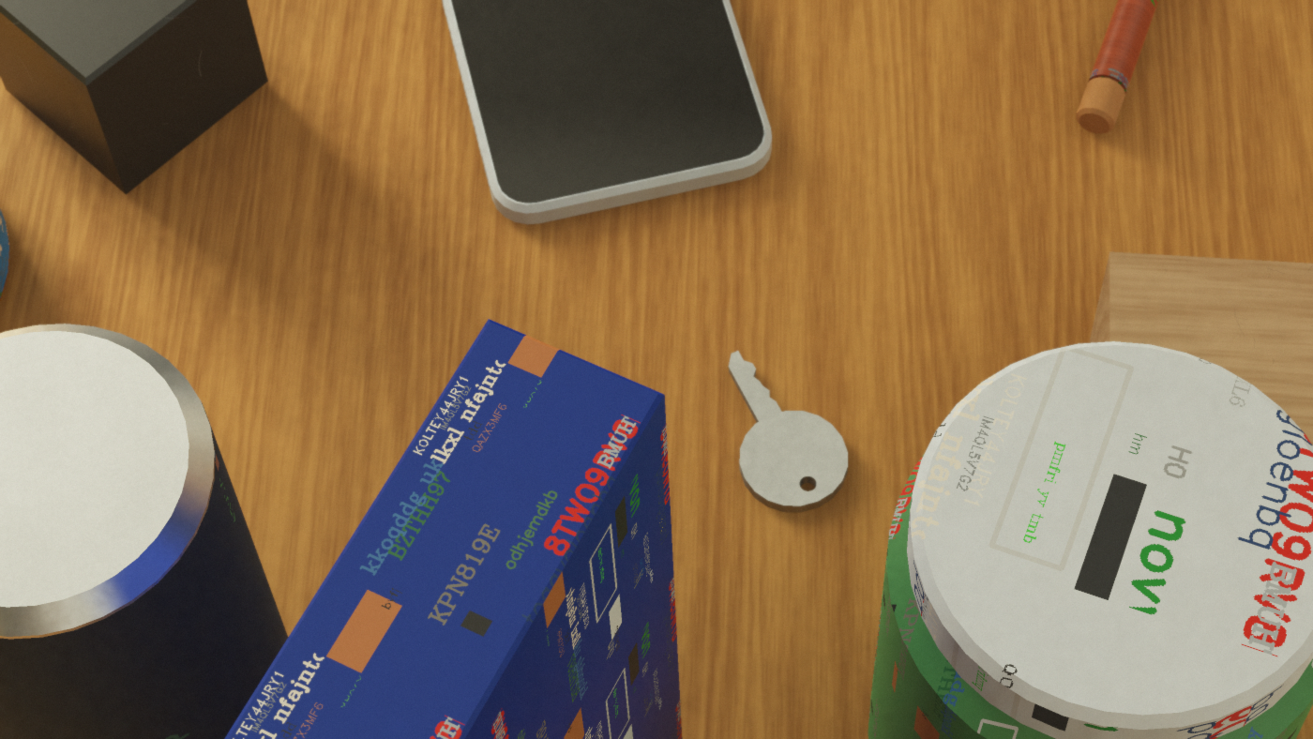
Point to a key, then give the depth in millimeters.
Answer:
(787, 449), 610 millimeters

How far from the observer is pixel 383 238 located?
648 mm

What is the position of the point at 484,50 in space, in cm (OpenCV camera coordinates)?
(-4.4, -8.2, 66.6)

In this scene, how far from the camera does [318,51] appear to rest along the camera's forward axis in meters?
0.678

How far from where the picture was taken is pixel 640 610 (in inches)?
18.71

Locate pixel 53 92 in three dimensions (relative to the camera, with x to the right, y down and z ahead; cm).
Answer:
(-14.9, -6.9, 64.0)

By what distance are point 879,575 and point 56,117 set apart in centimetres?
23.9

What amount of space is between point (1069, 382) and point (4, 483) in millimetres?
201

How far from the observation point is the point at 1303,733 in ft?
1.886

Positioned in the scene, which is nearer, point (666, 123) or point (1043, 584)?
point (1043, 584)

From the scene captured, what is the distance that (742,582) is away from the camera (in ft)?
1.959

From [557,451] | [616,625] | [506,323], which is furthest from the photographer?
[506,323]

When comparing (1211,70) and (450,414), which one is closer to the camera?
(450,414)

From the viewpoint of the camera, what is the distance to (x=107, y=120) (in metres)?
0.630

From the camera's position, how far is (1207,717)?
0.461 m

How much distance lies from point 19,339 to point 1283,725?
9.80 inches

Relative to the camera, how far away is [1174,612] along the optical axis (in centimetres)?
47.0

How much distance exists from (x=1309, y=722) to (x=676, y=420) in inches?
6.36
